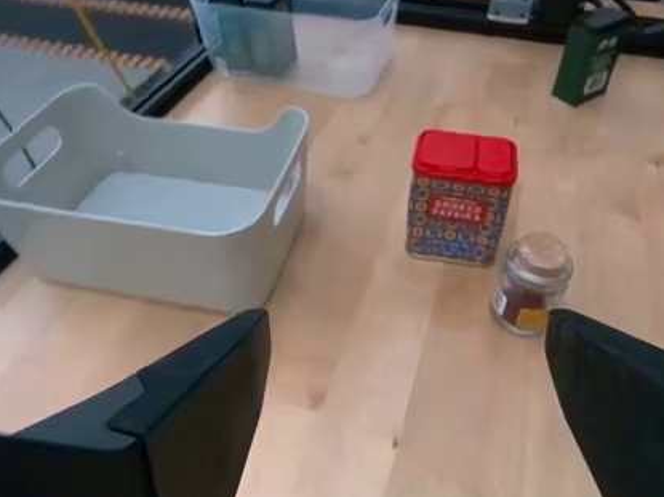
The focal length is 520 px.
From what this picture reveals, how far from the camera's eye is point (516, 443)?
0.275 m

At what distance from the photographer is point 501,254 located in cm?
37.4

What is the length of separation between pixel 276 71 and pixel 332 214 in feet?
0.690

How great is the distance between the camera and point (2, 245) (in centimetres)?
37.7

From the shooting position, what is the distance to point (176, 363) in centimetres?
7.8

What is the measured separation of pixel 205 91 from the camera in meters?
0.552

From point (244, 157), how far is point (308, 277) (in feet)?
0.371

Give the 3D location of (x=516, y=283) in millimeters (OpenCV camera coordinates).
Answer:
(109, 21, 301)

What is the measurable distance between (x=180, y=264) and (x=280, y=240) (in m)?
0.068

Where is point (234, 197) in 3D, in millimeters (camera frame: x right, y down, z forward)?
(-78, -41, 422)

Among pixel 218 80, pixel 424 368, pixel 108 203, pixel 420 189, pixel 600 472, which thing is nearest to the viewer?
pixel 600 472

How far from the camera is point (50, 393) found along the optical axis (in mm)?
308

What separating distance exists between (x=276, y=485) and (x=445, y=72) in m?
0.465

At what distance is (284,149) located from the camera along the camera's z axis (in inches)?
15.46

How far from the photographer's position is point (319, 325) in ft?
1.101

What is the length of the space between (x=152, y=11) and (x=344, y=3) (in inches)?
101.85

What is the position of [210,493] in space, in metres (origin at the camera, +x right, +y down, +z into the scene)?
(-0.018, 0.036, 0.077)

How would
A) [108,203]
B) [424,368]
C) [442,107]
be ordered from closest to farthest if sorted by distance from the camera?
[424,368] → [108,203] → [442,107]

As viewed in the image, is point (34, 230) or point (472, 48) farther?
point (472, 48)

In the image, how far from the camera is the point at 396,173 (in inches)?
17.50

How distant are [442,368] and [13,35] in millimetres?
3106

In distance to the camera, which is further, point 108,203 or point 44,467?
point 108,203

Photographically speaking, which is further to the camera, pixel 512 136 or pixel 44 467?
pixel 512 136
